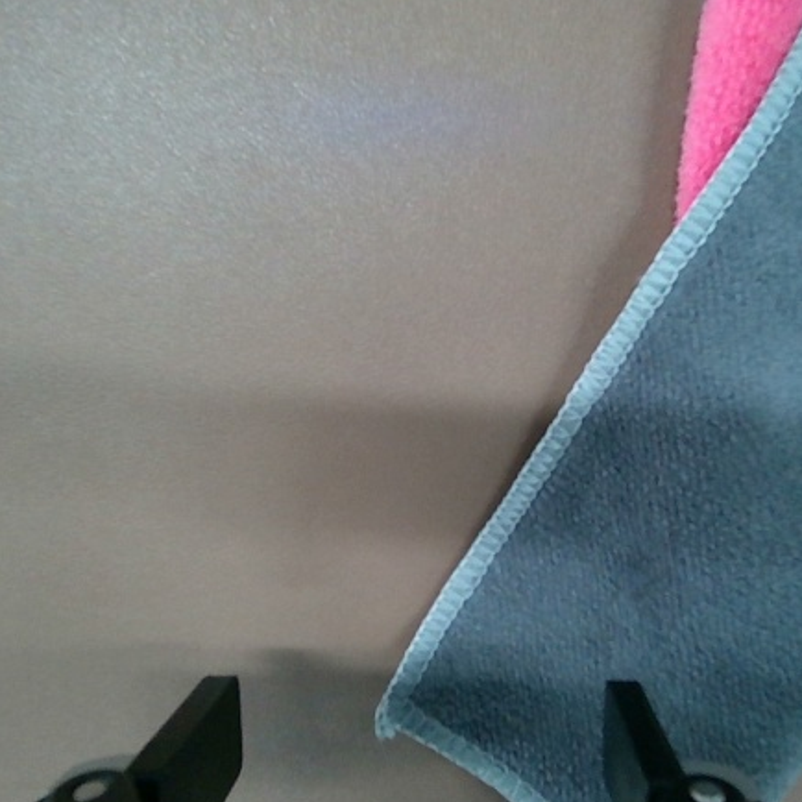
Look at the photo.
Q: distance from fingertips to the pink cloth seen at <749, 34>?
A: approximately 158 mm
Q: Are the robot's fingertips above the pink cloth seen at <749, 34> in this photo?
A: no
